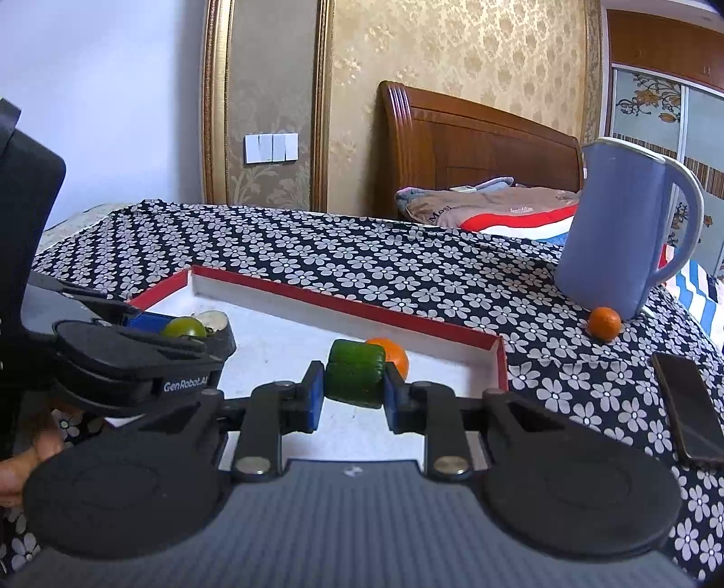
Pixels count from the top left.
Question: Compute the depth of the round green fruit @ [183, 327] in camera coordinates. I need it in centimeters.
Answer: About 19.9 centimeters.

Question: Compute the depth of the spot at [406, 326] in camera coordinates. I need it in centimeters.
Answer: About 28.3 centimeters.

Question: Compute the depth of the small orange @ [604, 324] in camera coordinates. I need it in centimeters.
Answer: About 30.4 centimeters.

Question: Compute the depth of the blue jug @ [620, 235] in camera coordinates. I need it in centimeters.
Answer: About 33.1 centimeters.

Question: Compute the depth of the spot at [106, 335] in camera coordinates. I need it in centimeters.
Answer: About 10.9 centimeters.

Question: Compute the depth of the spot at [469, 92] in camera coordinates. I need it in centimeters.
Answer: About 133.9 centimeters.

